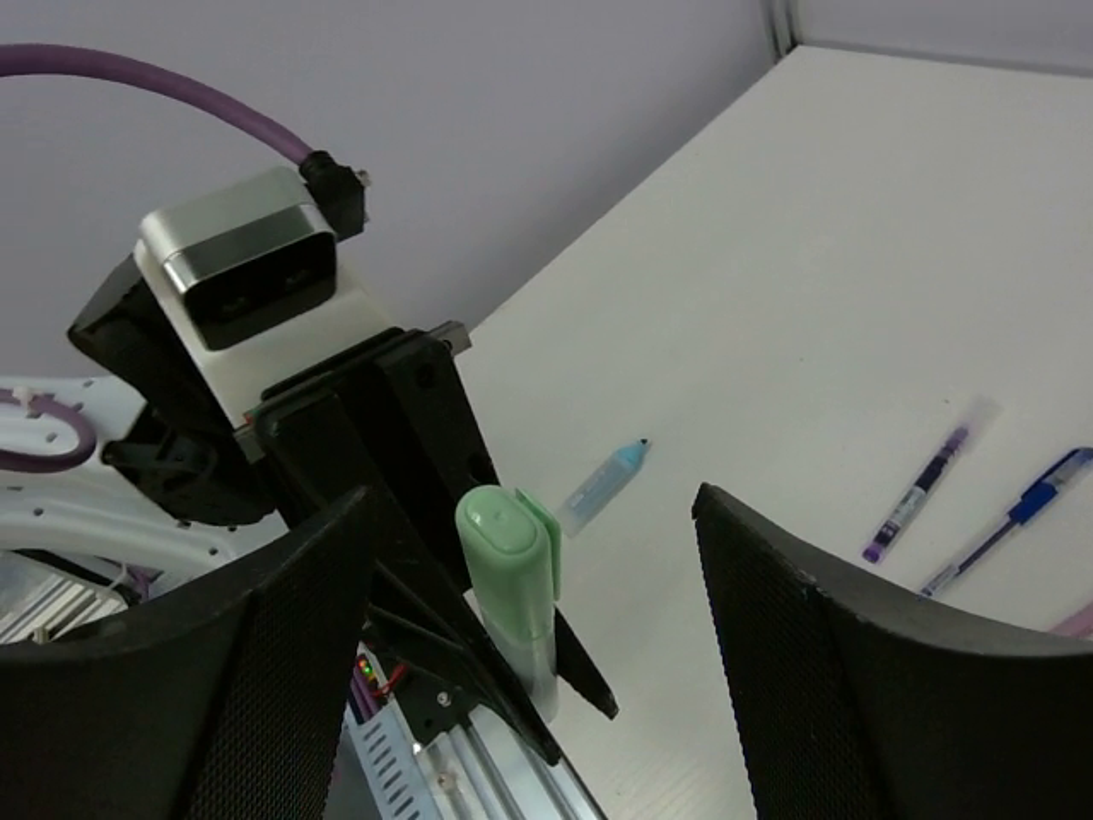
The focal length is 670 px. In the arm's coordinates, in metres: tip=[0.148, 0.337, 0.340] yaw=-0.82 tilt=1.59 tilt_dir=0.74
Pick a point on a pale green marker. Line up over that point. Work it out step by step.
Pale green marker: pixel (509, 537)
Spot straight below the gripper: (782, 800)
Offset right in the picture: about -0.002 m
Offset up in the picture: about -0.012 m, ignoring height (the point only appears above the landing spot because of the viewpoint)
Picture right, in the arm's axes = (cos(yaw), sin(yaw)) = (cos(-0.82), sin(-0.82)) = (0.682, -0.731)
Picture up, in the arm's axes = (-sin(yaw), cos(yaw)) = (0.731, 0.682)
Move = offset right * picture right + offset up * picture up = -0.002 * (0.682, -0.731) + (-0.012) * (0.731, 0.682) = (-0.010, -0.007) m
Target = tip + move = (0.148, 0.337) + (-0.010, -0.007) = (0.138, 0.330) m
Distance to move = sqrt((-0.010)^2 + (-0.007)^2) = 0.012 m
Lined up to begin with (within 0.02 m)? 0.012 < 0.02, so yes
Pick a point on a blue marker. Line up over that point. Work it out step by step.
Blue marker: pixel (624, 462)
Spot straight below the gripper: (782, 800)
Offset right in the picture: about -0.065 m
Offset up in the picture: about 0.249 m
Picture right, in the arm's axes = (cos(yaw), sin(yaw)) = (cos(-0.82), sin(-0.82)) = (0.682, -0.731)
Picture up, in the arm's axes = (-sin(yaw), cos(yaw)) = (0.731, 0.682)
Move = offset right * picture right + offset up * picture up = -0.065 * (0.682, -0.731) + 0.249 * (0.731, 0.682) = (0.138, 0.217) m
Target = tip + move = (0.148, 0.337) + (0.138, 0.217) = (0.286, 0.554) m
Distance to move = sqrt(0.138^2 + 0.217^2) = 0.257 m
Lined up to begin with (within 0.02 m)? 0.257 >= 0.02, so no
